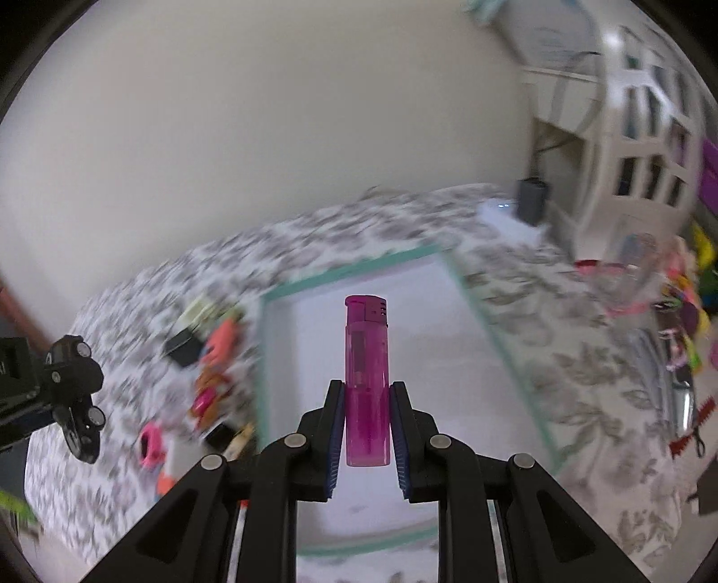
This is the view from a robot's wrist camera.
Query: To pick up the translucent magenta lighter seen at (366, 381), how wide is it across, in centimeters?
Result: About 2 centimeters
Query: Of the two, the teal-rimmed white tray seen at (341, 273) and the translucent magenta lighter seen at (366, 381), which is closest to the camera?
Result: The translucent magenta lighter
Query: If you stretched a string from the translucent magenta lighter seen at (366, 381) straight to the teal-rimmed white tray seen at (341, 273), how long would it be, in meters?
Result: About 0.24 meters
